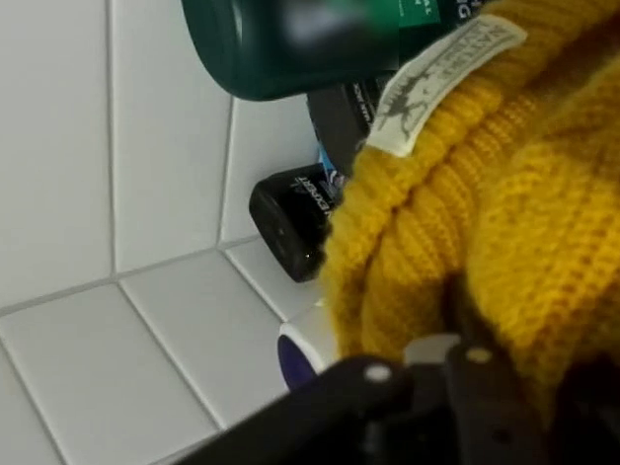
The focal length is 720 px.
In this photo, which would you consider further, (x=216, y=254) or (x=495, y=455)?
(x=216, y=254)

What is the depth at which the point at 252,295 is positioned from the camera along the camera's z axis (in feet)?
1.579

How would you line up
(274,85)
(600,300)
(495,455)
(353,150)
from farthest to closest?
(353,150) > (274,85) > (600,300) > (495,455)

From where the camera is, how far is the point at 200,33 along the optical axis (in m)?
0.361

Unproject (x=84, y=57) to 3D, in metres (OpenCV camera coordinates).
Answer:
(-0.114, -0.089, 0.380)

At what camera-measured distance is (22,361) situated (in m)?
0.414

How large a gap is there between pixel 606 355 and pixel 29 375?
355 millimetres

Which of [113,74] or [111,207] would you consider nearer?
[113,74]

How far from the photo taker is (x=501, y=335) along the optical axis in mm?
129

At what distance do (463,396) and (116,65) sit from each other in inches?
13.00

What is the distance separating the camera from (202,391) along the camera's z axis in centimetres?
41.4

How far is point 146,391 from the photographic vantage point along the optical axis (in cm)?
40.9

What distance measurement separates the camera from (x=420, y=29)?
1.308 feet

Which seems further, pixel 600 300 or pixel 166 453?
pixel 166 453

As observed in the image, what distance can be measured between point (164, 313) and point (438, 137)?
1.120 feet

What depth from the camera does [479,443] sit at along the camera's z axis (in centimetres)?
9.3

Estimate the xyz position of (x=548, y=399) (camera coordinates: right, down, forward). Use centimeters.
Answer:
(4.2, 2.9, 12.4)

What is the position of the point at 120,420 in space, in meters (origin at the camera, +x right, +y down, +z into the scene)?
(-0.101, 0.101, 0.393)

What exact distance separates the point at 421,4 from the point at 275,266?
0.203 meters

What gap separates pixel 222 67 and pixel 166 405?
185mm

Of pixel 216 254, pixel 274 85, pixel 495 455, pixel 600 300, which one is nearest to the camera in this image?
pixel 495 455

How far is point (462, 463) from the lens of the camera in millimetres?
90

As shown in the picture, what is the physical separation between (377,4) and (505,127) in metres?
0.256
